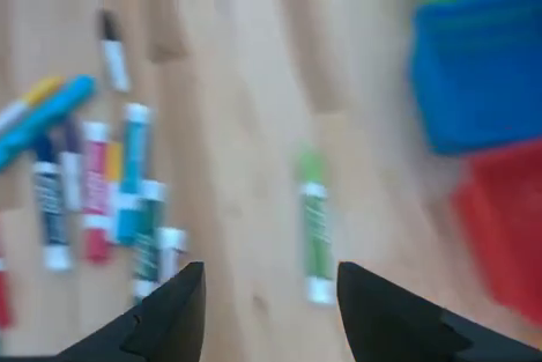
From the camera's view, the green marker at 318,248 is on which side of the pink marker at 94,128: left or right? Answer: Right
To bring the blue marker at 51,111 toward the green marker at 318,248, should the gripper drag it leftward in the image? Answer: No
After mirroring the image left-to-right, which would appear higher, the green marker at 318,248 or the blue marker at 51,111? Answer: The blue marker
